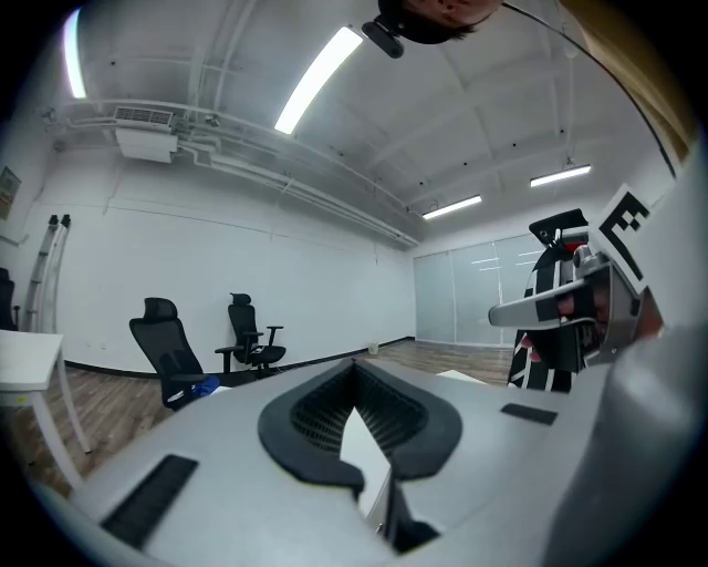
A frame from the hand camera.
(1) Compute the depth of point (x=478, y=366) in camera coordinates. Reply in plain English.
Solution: The distance from the camera to point (x=478, y=366) comes out to 2.26 m.
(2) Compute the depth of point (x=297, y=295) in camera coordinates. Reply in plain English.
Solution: The distance from the camera to point (x=297, y=295) comes out to 2.59 m.
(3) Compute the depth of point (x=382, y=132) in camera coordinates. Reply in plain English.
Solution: The distance from the camera to point (x=382, y=132) comes out to 2.19 m.
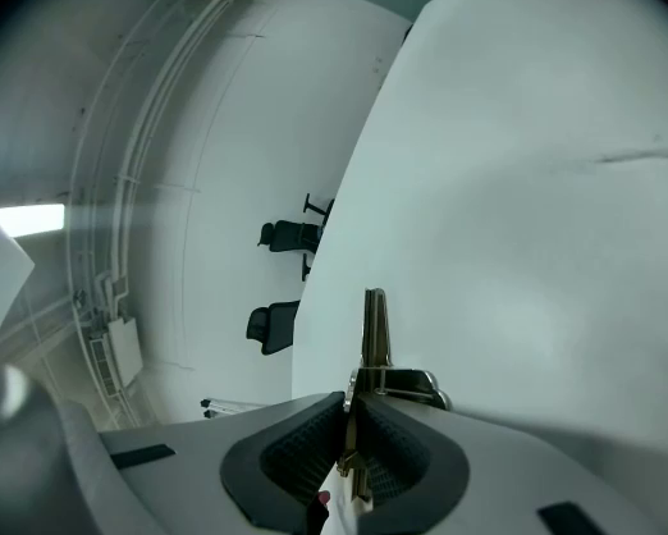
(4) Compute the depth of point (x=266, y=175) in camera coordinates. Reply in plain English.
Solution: The distance from the camera to point (x=266, y=175) comes out to 2.26 m.
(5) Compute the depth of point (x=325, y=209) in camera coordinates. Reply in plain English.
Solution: The distance from the camera to point (x=325, y=209) comes out to 2.49 m.
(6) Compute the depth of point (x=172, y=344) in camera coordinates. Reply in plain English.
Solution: The distance from the camera to point (x=172, y=344) comes out to 2.21 m.
